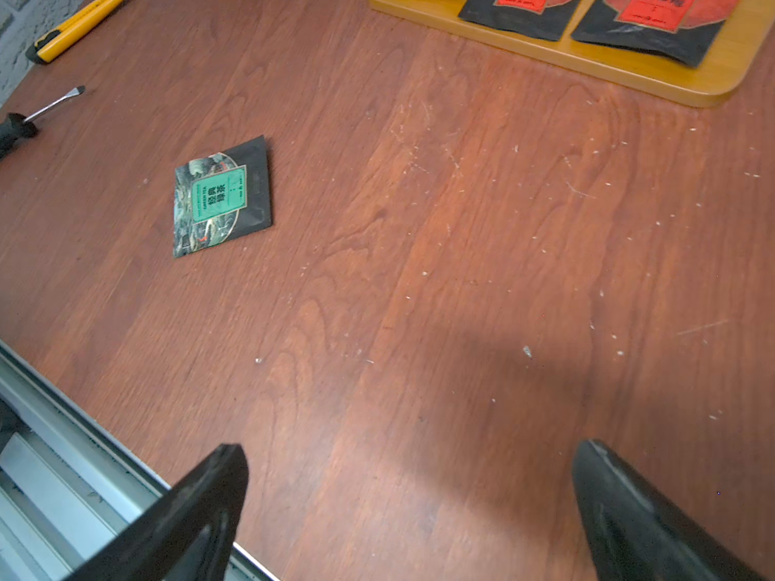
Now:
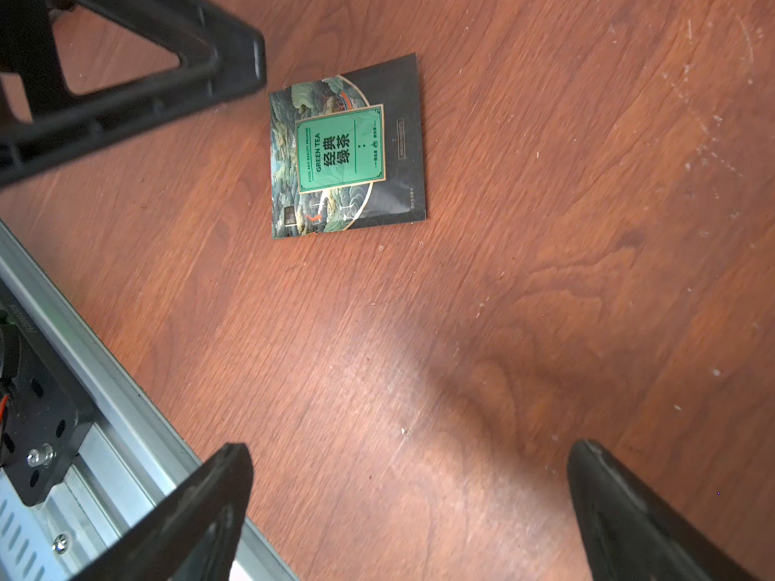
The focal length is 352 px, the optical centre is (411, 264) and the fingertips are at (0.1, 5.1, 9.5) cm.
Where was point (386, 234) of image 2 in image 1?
[248, 240]
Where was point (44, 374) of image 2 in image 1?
out of view
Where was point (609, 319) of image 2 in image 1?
[372, 258]
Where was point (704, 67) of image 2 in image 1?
[409, 125]
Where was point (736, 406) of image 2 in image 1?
[434, 288]
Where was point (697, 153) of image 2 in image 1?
[408, 165]
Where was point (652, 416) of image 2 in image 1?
[396, 306]
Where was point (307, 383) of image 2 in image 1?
[193, 348]
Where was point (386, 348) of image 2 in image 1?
[247, 310]
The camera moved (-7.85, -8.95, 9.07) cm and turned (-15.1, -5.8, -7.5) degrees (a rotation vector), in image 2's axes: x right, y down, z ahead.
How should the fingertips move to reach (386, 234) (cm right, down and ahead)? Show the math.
Same point in image 1: (248, 240)
Lens distortion: small
With the camera's turn undone = (248, 240) rotated by (15.1, 5.8, 7.5) degrees = (292, 126)
Parallax in y = 126 - 234 = -108 px
Pixels from centre = 126 - 264 = -138 px
Depth = (focal length * move down - pixels from centre * move ahead) / parallax = (352 * (-8.95) - (-138) * 9.07) / (-108) = (-3150.4 - (-1251.66)) / (-108) = -1898.74 / (-108) = 17.6 cm
Right of the camera = (x - centre x) * depth / focal length = (386 - 411) * 17.6 / 352 = -1.3 cm
Down from the camera = (y - centre y) * depth / focal length = (234 - 264) * 17.6 / 352 = -1.5 cm
From the fingertips = (right, down, depth) - fingertips = (-1.3, -1.5, 17.6) - (0.1, 5.1, 9.5) = (-1.4, -6.6, 8.1) cm
If I closed now, would that point be between the fingertips? no
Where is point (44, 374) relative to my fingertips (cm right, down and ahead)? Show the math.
Same point in image 1: out of view, so can't triangulate
Estimated depth ~ 22.3 cm
Right of the camera ~ -23.3 cm
Down from the camera ~ 6.6 cm
From the fingertips = (right, down, depth) - fingertips = (-23.3, 6.6, 22.3) - (0.1, 5.1, 9.5) = (-23.4, 1.5, 12.8) cm
If I closed now, would that point be between the fingertips? no
